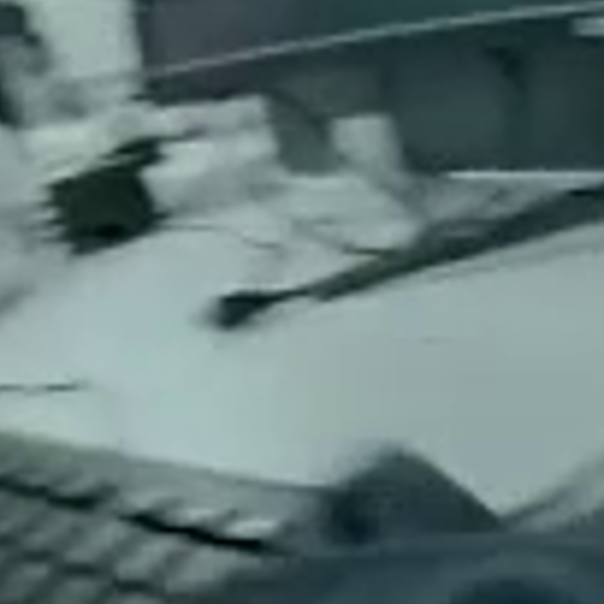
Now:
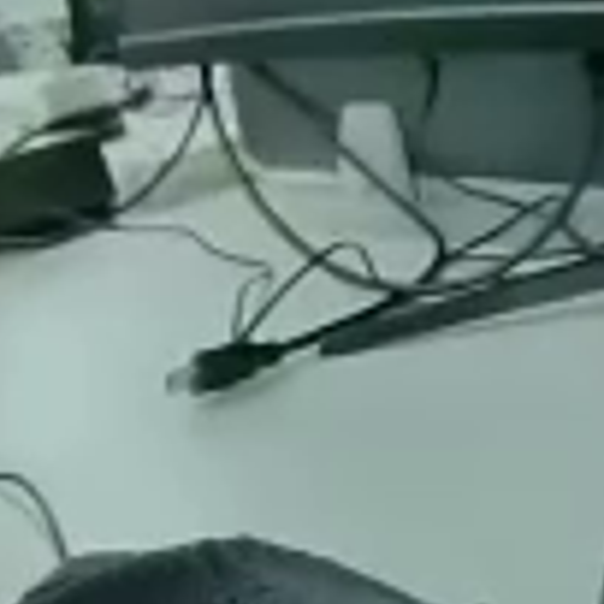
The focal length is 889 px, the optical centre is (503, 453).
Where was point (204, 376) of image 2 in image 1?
[224, 314]
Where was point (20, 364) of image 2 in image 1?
[85, 317]
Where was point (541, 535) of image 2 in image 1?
[452, 393]
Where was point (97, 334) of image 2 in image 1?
[144, 295]
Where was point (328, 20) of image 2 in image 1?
[315, 44]
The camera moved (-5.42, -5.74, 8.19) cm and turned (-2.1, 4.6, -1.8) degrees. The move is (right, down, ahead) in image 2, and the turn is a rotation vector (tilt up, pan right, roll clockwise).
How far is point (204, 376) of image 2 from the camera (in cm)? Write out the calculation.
Match in image 1: (224, 314)
Lens distortion: too large to triangulate
Depth by eye ≈ 31.3 cm
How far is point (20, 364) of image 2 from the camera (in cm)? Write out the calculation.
Match in image 1: (85, 317)
Lens distortion: too large to triangulate
Depth by eye ≈ 36.2 cm
